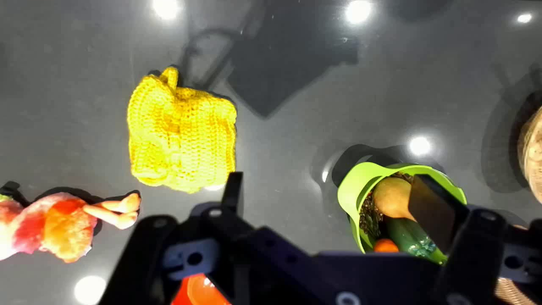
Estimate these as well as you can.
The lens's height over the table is 20 in.
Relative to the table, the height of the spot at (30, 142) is 0 in.
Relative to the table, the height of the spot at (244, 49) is 0 in.
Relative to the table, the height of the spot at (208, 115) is 1 in.
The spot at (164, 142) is 2 in above the table.
